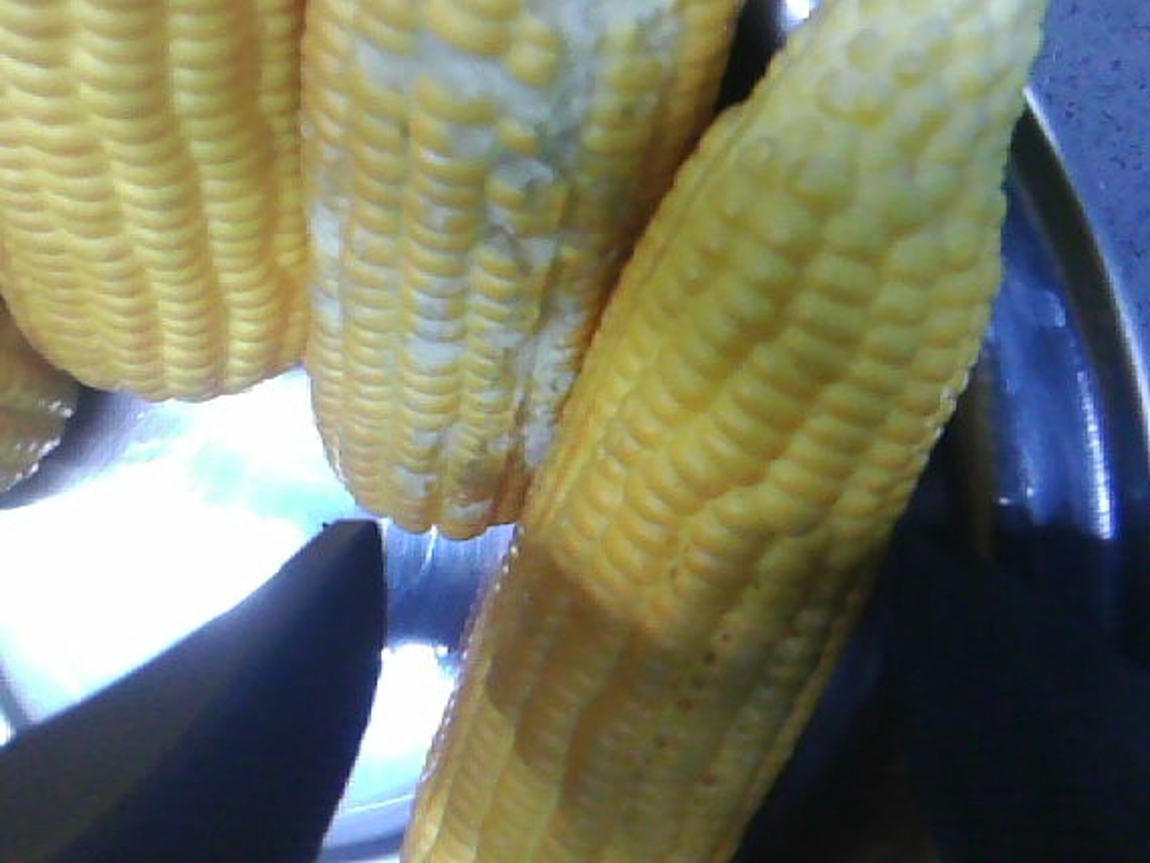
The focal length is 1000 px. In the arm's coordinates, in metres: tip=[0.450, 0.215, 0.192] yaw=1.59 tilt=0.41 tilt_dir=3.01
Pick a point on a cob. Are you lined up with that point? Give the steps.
Cob: at (787, 343)
Spot straight below the gripper: (647, 596)
Gap right in the image ≈ 0.010 m
Gap up in the image ≈ 0.029 m
Image right, in the arm's axes = (cos(yaw), sin(yaw)) = (cos(1.59), sin(1.59)) = (-0.019, 1.000)
Image up, in the arm's axes = (-sin(yaw), cos(yaw)) = (-1.000, -0.019)
Move = gap right × image right + gap up × image up = 0.010 × (-0.019, 1.000) + 0.029 × (-1.000, -0.019) = (-0.029, 0.009) m
Goal = tip + move = (0.450, 0.215) + (-0.029, 0.009) = (0.421, 0.224) m
Distance to move = √((-0.029)² + 0.009²) = 0.030 m
Lined up (within 0.02 m)? 0.030 ≥ 0.02, so no
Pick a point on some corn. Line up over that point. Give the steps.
Corn: at (517, 55)
Spot straight below the gripper: (647, 596)
Gap right in the image ≈ -0.016 m
Gap up in the image ≈ 0.057 m
Image right, in the arm's axes = (cos(yaw), sin(yaw)) = (cos(1.59), sin(1.59)) = (-0.019, 1.000)
Image up, in the arm's axes = (-sin(yaw), cos(yaw)) = (-1.000, -0.019)
Move = gap right × image right + gap up × image up = -0.016 × (-0.019, 1.000) + 0.057 × (-1.000, -0.019) = (-0.057, -0.017) m
Goal = tip + move = (0.450, 0.215) + (-0.057, -0.017) = (0.393, 0.198) m
Distance to move = √((-0.057)² + (-0.017)²) = 0.059 m
Already lined up (within 0.02 m)? 0.059 ≥ 0.02, so no
